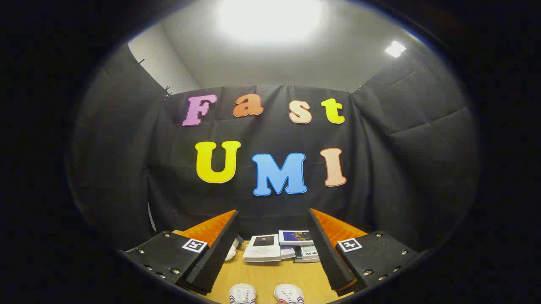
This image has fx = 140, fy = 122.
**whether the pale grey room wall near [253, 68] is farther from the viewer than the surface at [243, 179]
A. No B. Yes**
B

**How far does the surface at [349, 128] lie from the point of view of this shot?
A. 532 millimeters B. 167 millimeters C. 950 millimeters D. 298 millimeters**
C

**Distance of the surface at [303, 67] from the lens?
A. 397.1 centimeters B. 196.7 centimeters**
B

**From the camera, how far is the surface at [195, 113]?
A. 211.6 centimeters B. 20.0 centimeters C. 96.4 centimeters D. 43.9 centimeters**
C

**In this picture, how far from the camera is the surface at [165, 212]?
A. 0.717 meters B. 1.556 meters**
A

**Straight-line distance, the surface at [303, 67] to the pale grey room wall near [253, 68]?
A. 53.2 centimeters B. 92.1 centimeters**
B

